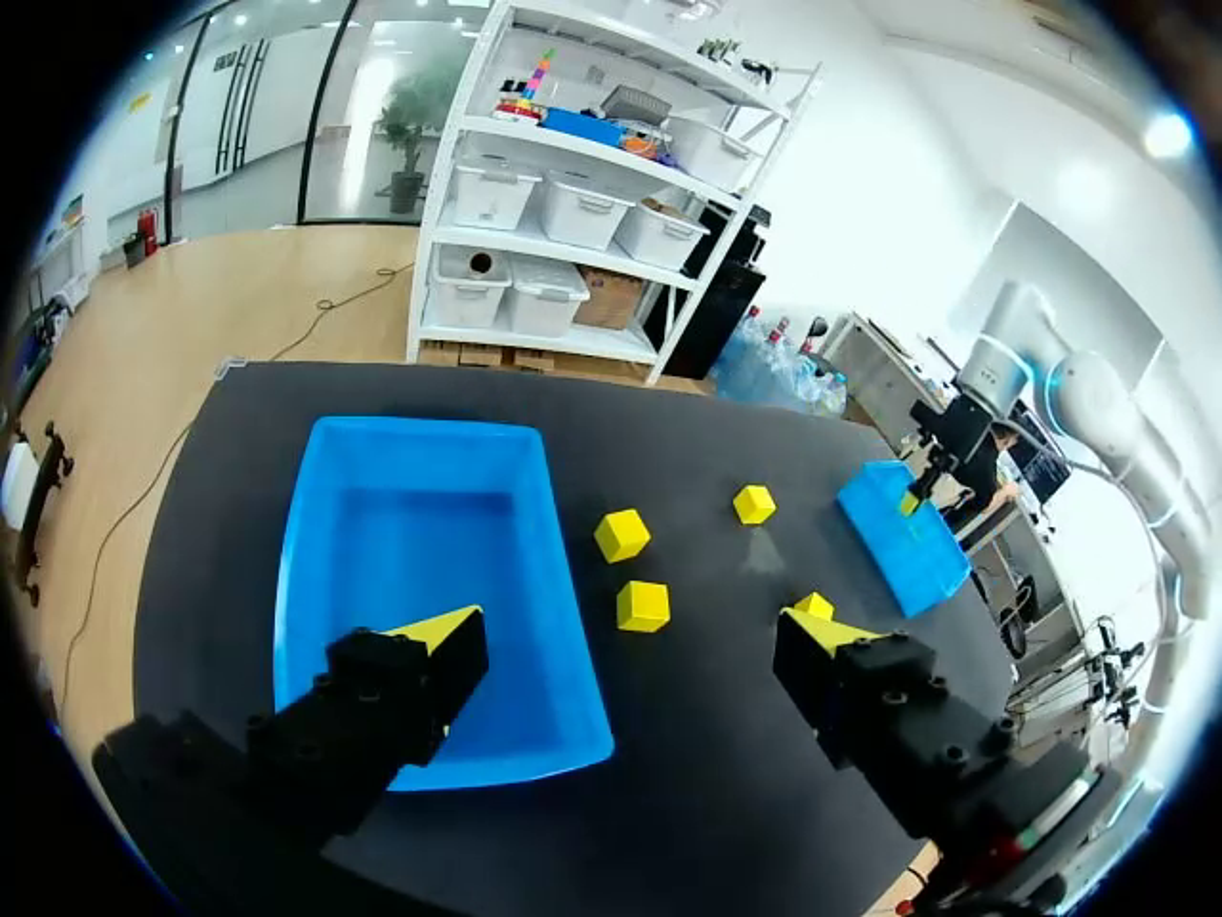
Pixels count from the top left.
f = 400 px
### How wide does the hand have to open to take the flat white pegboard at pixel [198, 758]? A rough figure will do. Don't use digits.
Not in frame

